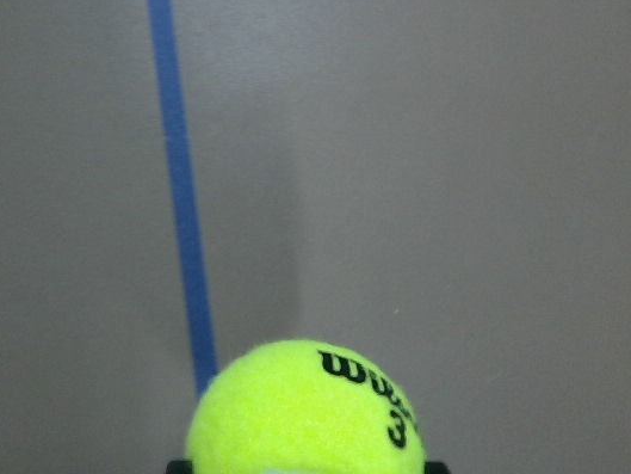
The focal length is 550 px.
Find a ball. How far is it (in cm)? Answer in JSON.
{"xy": [299, 407], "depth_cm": 13.3}
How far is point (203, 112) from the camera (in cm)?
28.2
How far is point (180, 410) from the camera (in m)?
0.267
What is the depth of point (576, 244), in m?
0.290
